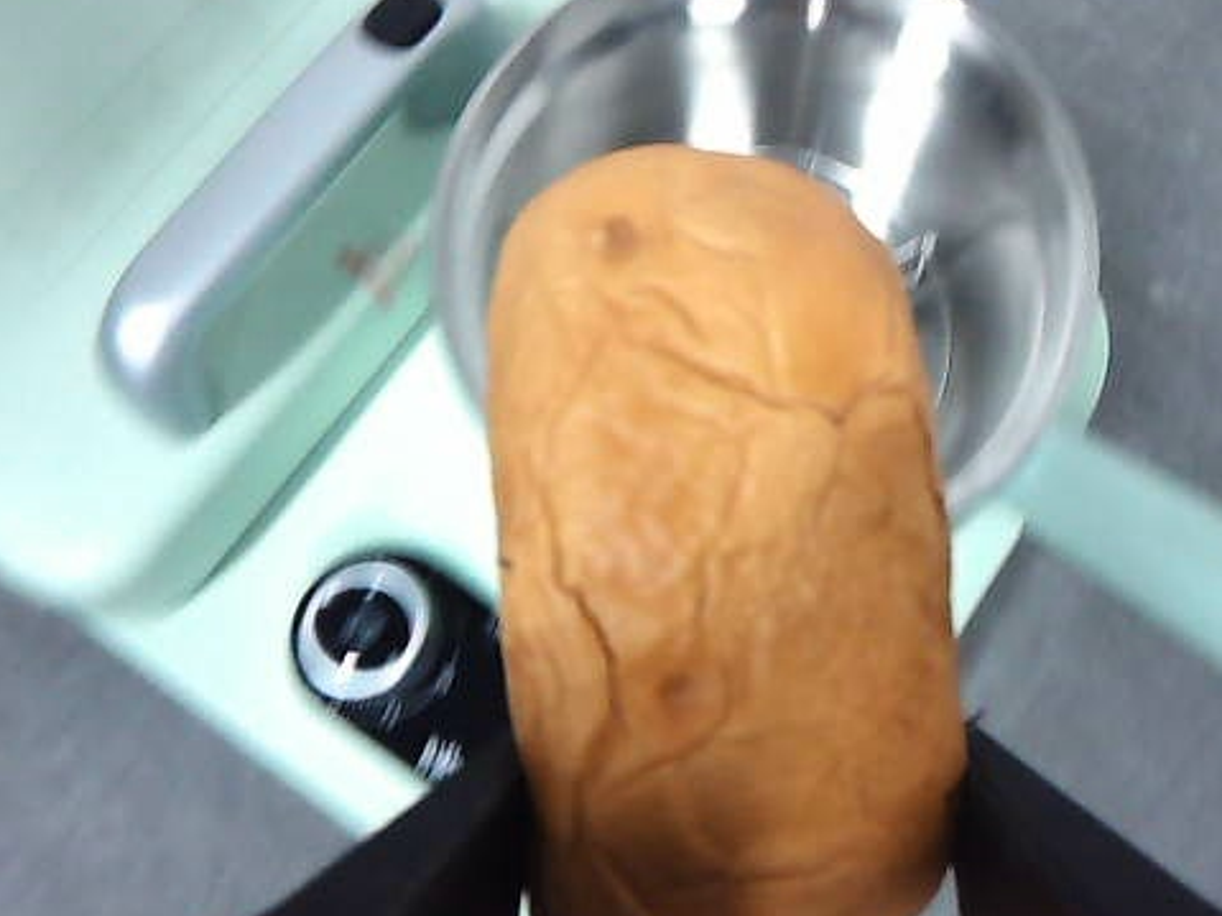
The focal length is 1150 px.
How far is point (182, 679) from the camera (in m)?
0.32
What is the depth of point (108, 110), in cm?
32.5
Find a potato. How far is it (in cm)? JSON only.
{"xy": [728, 575], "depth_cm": 10.2}
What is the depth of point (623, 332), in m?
0.11
